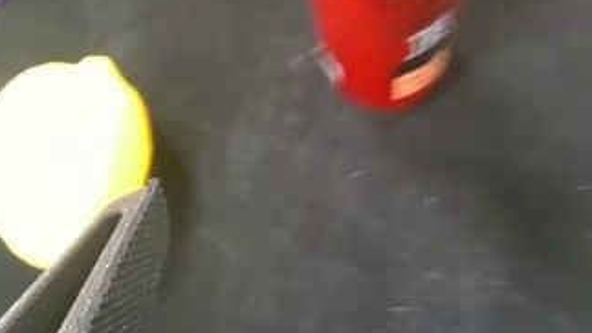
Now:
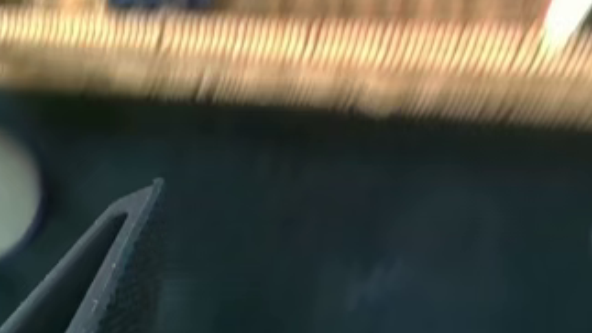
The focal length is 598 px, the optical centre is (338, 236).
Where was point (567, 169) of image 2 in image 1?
out of view
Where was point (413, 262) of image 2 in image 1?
hidden
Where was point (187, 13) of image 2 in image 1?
out of view
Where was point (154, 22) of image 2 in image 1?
out of view
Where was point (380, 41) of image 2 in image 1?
out of view
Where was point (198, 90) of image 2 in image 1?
out of view
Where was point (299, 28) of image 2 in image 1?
out of view
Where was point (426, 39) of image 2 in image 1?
out of view
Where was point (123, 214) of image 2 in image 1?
on the gripper
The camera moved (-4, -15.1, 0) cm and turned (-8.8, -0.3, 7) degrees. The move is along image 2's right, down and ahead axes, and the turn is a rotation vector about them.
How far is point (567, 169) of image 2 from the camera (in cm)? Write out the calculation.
Match in image 1: out of view, so can't triangulate
Depth ≈ 26.6 cm
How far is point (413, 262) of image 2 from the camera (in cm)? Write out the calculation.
Match in image 1: hidden, so can't triangulate
Depth ≈ 26.9 cm
